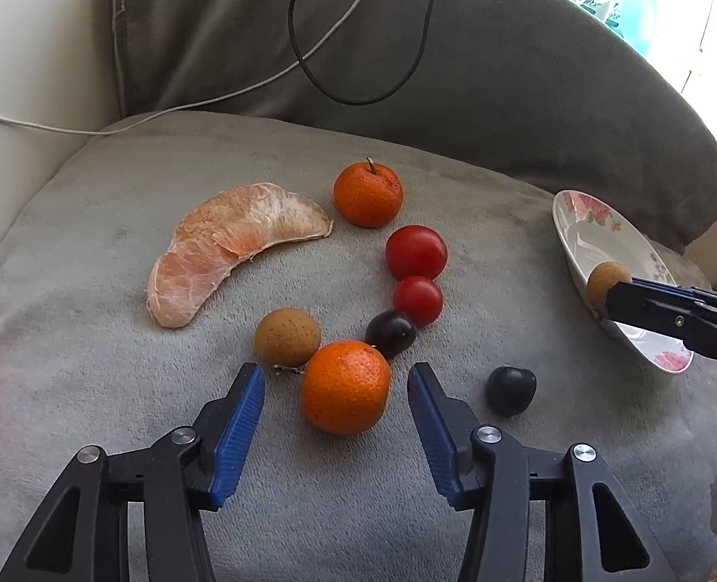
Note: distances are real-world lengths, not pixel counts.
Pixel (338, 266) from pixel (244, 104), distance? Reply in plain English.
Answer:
Going straight from pixel (338, 266) to pixel (244, 104) covers 19.7 cm.
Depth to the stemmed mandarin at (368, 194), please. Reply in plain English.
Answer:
The range from the camera to the stemmed mandarin at (368, 194) is 18.1 cm.
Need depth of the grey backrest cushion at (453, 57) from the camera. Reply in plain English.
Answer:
From where the picture was taken, the grey backrest cushion at (453, 57) is about 22.3 cm away.
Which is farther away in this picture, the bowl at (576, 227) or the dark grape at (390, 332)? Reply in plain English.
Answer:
Of the bowl at (576, 227) and the dark grape at (390, 332), the more remote from the camera is the bowl.
